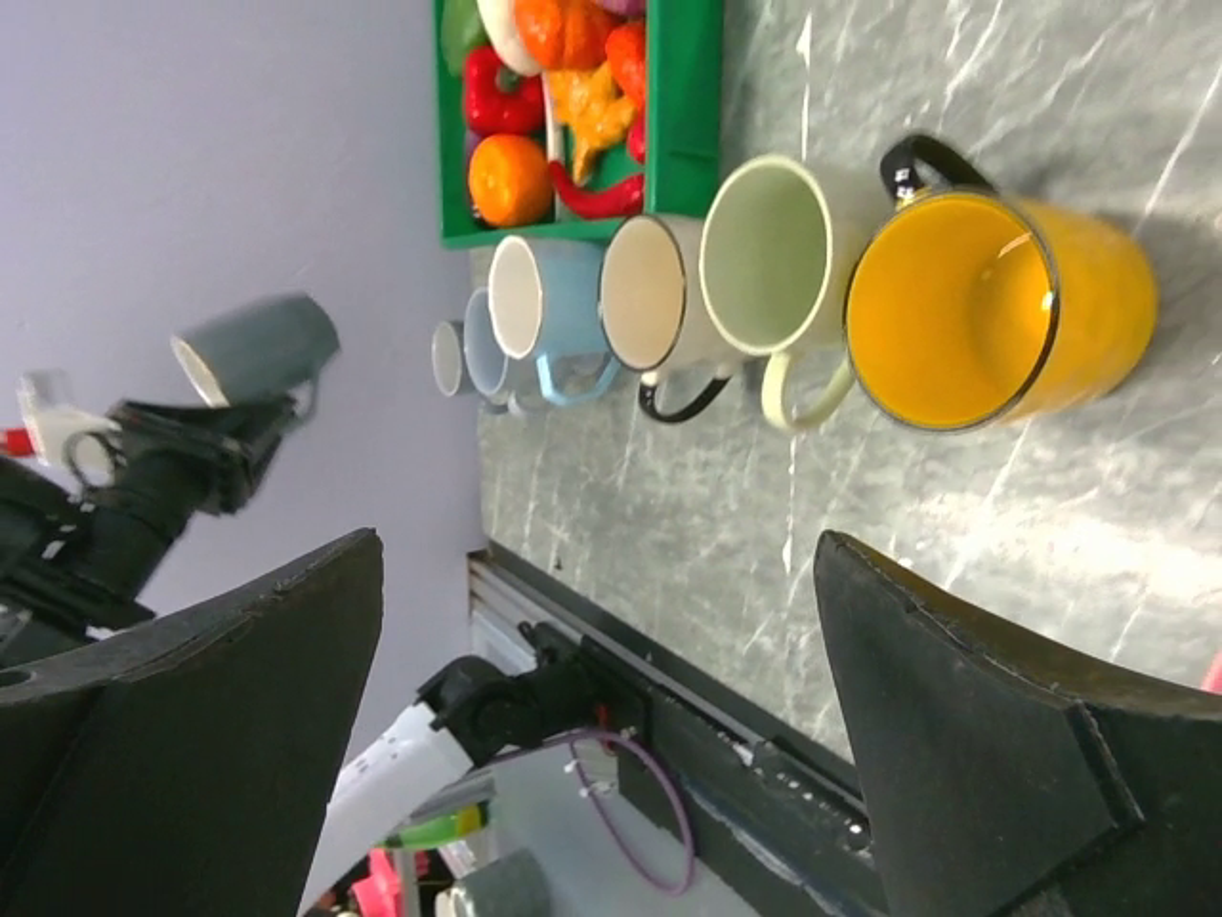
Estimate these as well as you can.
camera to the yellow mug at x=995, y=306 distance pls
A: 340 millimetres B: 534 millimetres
A
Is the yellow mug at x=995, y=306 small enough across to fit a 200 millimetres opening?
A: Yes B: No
A
